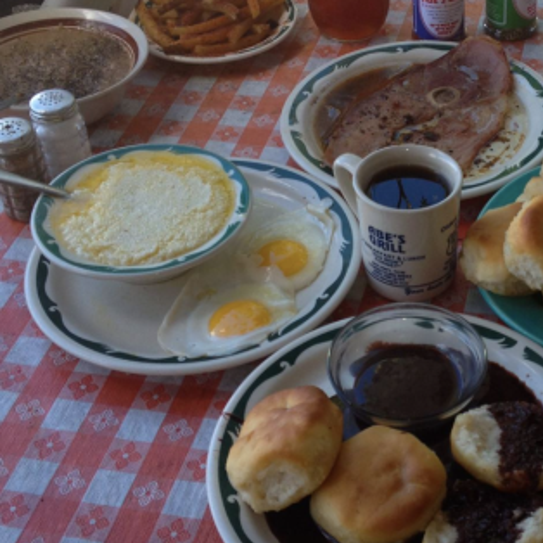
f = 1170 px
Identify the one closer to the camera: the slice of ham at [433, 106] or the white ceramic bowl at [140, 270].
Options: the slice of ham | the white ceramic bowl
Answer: the white ceramic bowl
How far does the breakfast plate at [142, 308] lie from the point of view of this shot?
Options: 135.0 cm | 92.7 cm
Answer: 92.7 cm
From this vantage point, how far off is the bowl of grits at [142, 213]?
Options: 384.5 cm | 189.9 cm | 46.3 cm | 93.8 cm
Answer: 93.8 cm
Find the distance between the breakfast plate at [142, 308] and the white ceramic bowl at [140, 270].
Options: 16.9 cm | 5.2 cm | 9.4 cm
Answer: 5.2 cm
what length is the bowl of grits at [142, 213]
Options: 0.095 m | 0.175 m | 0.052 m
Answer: 0.175 m
